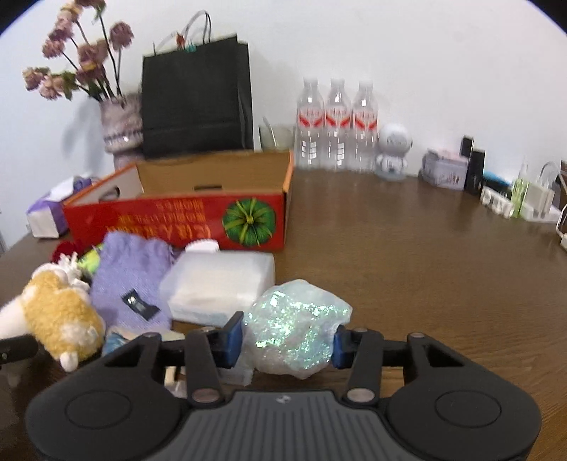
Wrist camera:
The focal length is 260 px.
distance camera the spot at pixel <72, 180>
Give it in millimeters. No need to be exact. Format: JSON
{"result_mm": 363}
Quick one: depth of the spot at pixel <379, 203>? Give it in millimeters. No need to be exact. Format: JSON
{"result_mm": 437}
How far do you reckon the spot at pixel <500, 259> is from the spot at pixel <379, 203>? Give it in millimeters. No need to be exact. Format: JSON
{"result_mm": 232}
